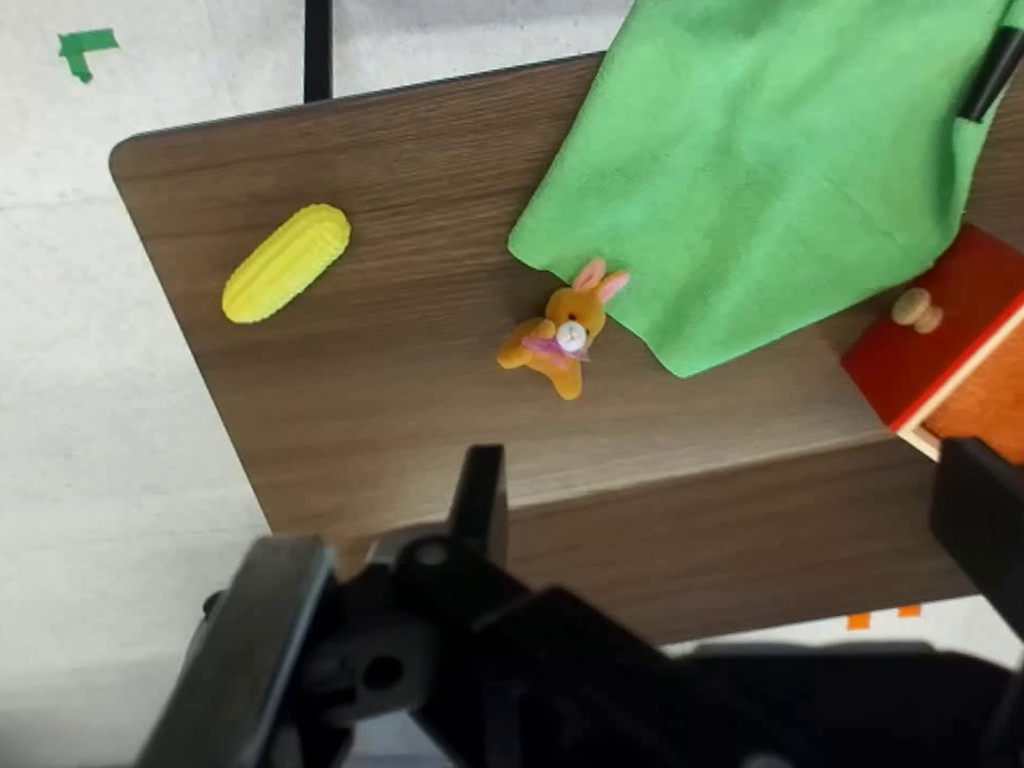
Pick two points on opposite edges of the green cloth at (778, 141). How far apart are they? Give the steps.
Physical span ≈ 21.6 cm
Edge pixels: (607, 51), (955, 235)
Apparent span = √((955 - 607)² + (235 - 51)²) = 394 px
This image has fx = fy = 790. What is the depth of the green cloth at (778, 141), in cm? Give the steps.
Distance from the camera = focal length · physical span / apparent span = 790 · 21.6 / 394 = 43.3 cm
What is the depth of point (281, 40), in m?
1.027
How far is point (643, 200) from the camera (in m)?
0.452
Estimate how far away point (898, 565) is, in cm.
60.6
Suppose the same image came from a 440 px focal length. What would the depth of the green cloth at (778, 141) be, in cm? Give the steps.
Distance from the camera = focal length · physical span / apparent span = 440 · 21.6 / 394 = 24.1 cm
